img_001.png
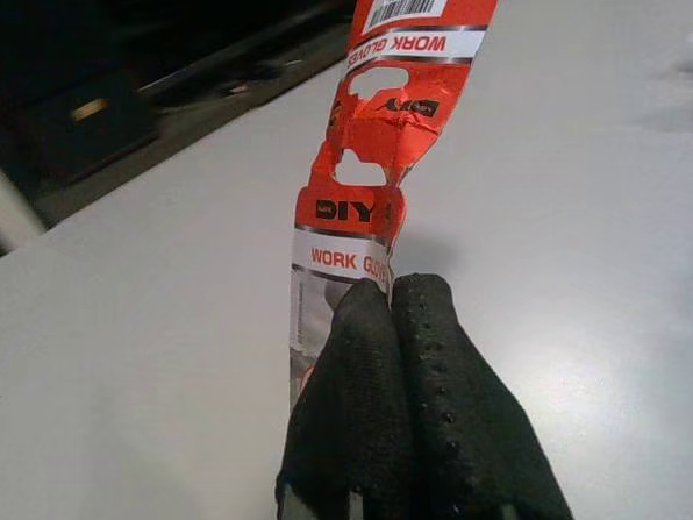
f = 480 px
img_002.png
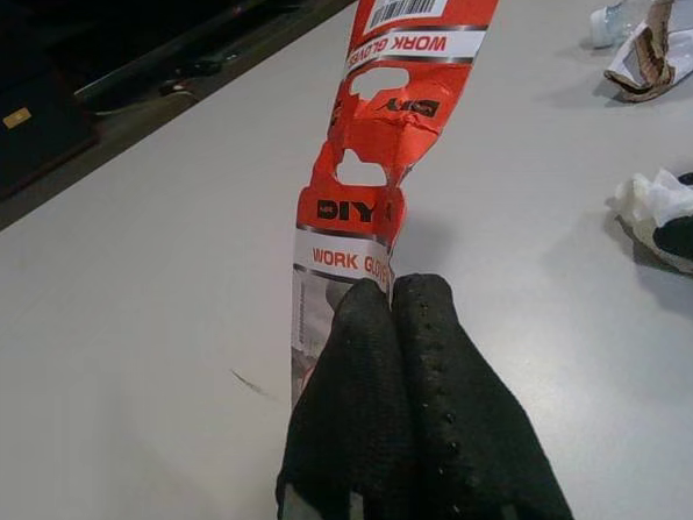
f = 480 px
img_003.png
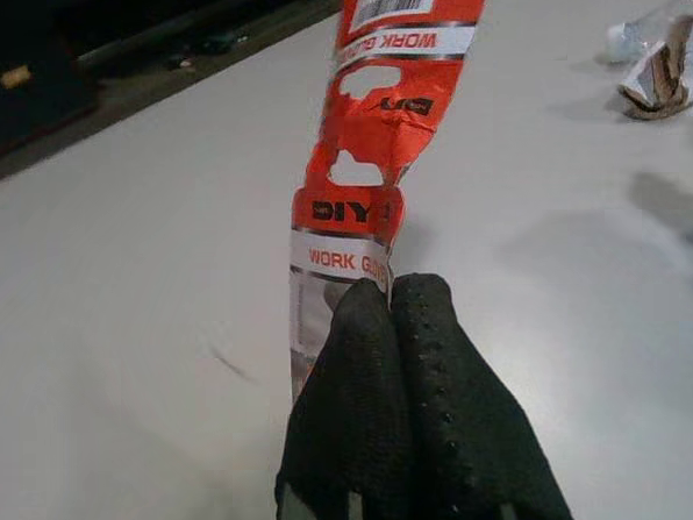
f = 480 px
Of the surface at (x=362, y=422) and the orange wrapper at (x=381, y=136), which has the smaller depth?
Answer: The surface at (x=362, y=422)
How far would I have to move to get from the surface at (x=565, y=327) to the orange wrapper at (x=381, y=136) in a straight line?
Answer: Roughly 13.7 cm
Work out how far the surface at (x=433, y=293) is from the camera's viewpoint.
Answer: Roughly 9.2 cm
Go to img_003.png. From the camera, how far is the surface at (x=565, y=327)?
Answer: Roughly 19.9 cm
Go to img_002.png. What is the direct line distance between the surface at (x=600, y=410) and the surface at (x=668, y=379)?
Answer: Roughly 2.8 cm
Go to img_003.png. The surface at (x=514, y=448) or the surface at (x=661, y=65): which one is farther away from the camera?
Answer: The surface at (x=661, y=65)
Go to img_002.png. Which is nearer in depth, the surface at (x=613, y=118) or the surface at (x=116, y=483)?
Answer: The surface at (x=116, y=483)
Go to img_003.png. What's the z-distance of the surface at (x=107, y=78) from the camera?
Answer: Roughly 99.2 cm
